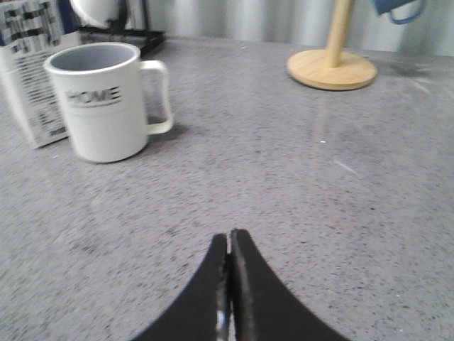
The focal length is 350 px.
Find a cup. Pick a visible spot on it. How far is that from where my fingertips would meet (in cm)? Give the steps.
Where the fingertips would meet: at (231, 257), depth ≈ 11.7 cm
Cup: at (95, 77), depth ≈ 29.1 cm
Forward = object depth - fingertip depth = 29.1 - 11.7 = 17.4 cm
Right of the fingertips ≈ -11.3 cm
Down from the fingertips ≈ -10.3 cm
Distance = √(forward² + right² + down²) = √(17.4² + (-11.3)² + (-10.3)²) = 23.2 cm
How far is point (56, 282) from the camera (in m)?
0.238
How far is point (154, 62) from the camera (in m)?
0.332
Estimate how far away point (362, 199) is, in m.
0.298
